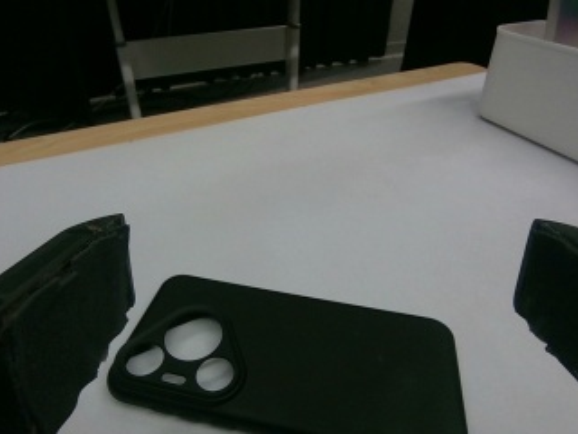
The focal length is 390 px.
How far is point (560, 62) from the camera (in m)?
0.355
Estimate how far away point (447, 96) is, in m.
0.502
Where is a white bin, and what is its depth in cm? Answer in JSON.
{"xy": [571, 89], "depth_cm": 35.4}
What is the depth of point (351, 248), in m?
0.272
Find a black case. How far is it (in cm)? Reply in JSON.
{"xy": [293, 360], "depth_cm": 19.0}
